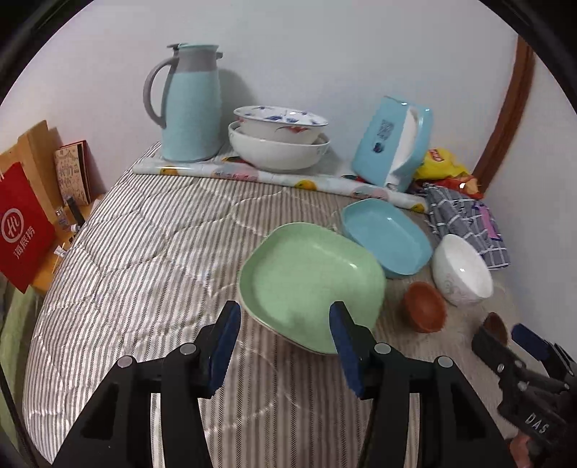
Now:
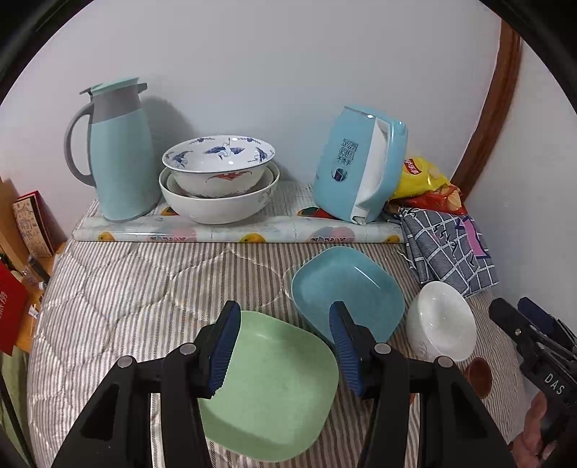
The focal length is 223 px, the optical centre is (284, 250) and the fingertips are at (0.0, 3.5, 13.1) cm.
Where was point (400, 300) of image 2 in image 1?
[427, 246]
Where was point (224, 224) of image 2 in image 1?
[282, 171]
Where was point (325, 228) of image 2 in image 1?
[365, 186]
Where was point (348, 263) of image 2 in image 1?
[384, 215]
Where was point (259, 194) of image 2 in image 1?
[317, 148]
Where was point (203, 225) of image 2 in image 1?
[263, 170]
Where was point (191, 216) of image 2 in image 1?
[253, 162]
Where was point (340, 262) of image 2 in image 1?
[378, 213]
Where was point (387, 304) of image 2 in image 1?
[417, 249]
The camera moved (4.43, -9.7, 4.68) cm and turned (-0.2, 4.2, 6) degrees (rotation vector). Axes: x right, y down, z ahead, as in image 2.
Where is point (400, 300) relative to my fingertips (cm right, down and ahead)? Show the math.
Match in image 1: (427, 246)
Lens distortion: too large to triangulate
Depth ≈ 26.8 cm
Right of the camera ≈ 15.7 cm
Down from the camera ≈ 6.8 cm
Offset = (right, down, depth) - fingertips = (15.7, 6.8, 26.8) - (0.0, 3.5, 13.1) = (15.7, 3.3, 13.7) cm
Would the fingertips close on that exact spot? no
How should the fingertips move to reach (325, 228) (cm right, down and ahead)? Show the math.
Match in image 1: (365, 186)
Lens distortion: too large to triangulate
Depth ≈ 33.8 cm
Right of the camera = (x - centre x) * depth / focal length = (325 - 284) * 33.8 / 223 = 6.2 cm
Down from the camera = (y - centre y) * depth / focal length = (228 - 250) * 33.8 / 223 = -3.3 cm
Offset = (right, down, depth) - fingertips = (6.2, -3.3, 33.8) - (0.0, 3.5, 13.1) = (6.2, -6.8, 20.7) cm
Would the fingertips close on that exact spot? no
